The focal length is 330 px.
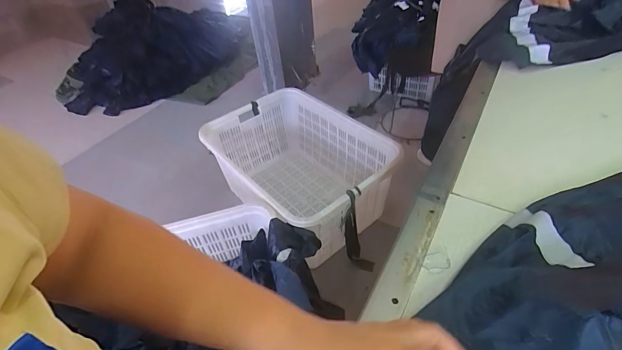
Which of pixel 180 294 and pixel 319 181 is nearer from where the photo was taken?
pixel 180 294

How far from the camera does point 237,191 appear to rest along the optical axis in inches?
67.06

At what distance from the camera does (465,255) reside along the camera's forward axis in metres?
0.510

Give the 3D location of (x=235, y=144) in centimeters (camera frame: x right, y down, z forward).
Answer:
(-38.8, -15.8, 171.0)

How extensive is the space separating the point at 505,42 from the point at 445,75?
0.355 m

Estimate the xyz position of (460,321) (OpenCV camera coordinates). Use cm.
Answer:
(18.0, 17.7, 40.4)

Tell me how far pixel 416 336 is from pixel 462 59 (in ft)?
4.216

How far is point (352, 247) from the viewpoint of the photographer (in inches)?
59.53

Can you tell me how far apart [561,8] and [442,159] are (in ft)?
2.781

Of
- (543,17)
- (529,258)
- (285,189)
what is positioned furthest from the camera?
(285,189)

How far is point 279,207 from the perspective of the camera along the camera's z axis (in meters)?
1.186

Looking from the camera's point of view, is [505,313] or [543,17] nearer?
[505,313]

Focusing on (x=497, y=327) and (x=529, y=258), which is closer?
(x=497, y=327)

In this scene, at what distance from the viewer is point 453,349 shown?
0.858 ft

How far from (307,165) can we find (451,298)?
5.182 ft

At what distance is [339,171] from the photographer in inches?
74.10

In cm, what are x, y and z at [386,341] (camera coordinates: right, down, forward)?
(5.7, 12.6, 25.3)

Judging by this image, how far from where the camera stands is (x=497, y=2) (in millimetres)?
1325

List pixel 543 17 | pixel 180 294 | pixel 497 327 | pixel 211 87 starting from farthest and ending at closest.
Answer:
pixel 211 87 > pixel 543 17 > pixel 497 327 > pixel 180 294

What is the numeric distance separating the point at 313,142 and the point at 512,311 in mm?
1549

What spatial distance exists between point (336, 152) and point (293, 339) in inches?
62.95

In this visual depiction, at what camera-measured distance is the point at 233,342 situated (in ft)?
0.888

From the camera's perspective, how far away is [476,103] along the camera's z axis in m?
0.880
